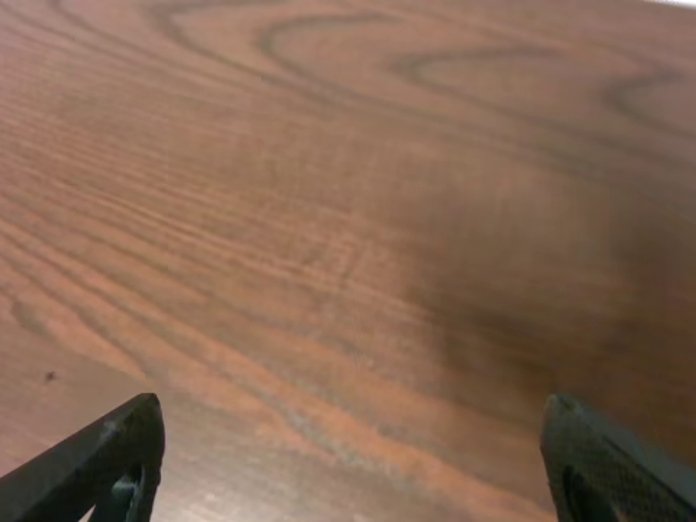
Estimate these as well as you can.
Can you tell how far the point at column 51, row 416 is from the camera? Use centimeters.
24.7
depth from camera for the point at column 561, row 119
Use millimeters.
287
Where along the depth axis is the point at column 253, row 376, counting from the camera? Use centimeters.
24.5
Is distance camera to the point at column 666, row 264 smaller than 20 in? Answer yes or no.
Yes.
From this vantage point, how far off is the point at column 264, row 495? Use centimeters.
22.2
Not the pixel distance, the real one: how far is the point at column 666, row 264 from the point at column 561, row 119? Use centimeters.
10.5
